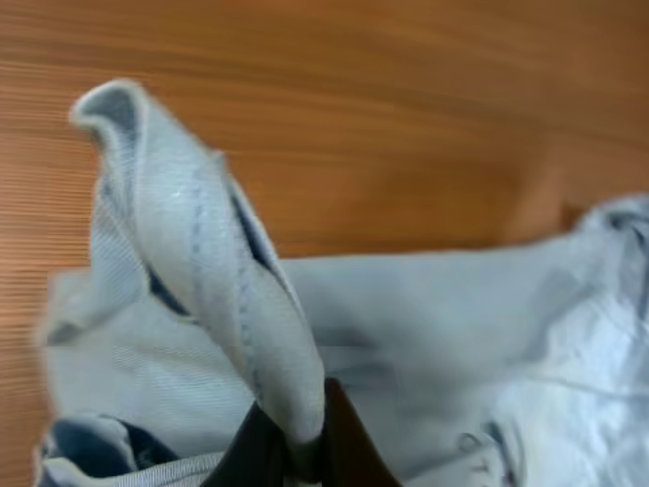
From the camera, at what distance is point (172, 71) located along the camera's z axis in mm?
252

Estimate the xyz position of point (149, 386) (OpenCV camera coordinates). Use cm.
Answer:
(-8.4, 6.8, 20.6)

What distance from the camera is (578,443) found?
31.4cm

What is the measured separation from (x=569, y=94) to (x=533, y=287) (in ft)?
0.59

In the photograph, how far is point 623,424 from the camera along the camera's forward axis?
328mm

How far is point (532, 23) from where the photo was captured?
0.38 m

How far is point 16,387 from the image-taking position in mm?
200

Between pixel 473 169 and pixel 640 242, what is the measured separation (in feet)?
0.50

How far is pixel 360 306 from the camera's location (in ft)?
0.90

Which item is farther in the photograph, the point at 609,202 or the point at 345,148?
the point at 609,202

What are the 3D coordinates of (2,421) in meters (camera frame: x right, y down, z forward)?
(-0.150, 0.083, 0.196)

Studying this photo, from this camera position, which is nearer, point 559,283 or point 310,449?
point 310,449

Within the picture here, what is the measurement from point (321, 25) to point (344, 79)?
0.131 ft

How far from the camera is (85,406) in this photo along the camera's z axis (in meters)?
0.20

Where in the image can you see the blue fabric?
(199, 271)

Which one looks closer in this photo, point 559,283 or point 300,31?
point 300,31

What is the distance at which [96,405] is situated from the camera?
0.672ft

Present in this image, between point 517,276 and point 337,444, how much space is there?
296mm
